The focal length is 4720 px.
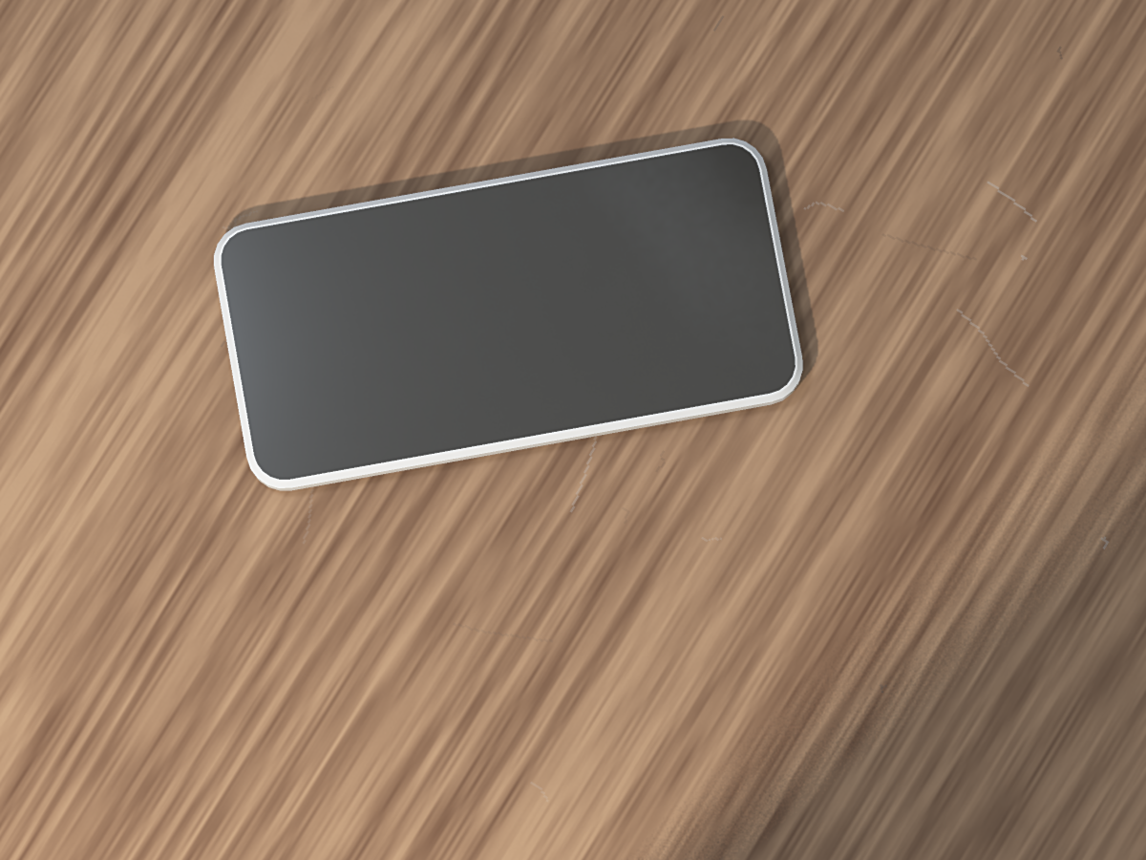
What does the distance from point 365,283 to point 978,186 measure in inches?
6.47

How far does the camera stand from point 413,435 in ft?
4.04

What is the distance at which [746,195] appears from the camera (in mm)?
1241

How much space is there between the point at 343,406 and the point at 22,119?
0.12m

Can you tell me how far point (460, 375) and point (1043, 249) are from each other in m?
0.16

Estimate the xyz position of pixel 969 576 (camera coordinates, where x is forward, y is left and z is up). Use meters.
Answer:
(1.234, -0.104, -0.038)

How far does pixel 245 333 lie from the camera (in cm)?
123.7

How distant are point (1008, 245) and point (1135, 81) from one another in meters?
0.06

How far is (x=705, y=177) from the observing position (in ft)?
4.08

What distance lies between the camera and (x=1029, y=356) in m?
1.24

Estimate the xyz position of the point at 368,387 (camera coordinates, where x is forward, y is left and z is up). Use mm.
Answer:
(1235, 54, 11)

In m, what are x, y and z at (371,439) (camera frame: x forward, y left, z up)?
(1.233, 0.053, -0.002)

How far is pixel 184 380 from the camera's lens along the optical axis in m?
1.24

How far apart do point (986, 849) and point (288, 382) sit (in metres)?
0.22

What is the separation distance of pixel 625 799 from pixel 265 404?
0.14 metres

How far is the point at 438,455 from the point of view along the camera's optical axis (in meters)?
1.23

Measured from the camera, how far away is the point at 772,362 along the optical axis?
1.24 m

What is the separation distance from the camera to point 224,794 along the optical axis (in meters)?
1.23
